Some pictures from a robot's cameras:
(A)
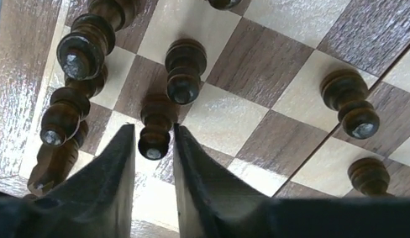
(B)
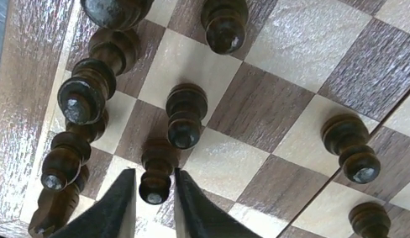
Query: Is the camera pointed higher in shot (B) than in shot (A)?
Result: Yes.
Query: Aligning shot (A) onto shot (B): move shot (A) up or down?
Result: Down.
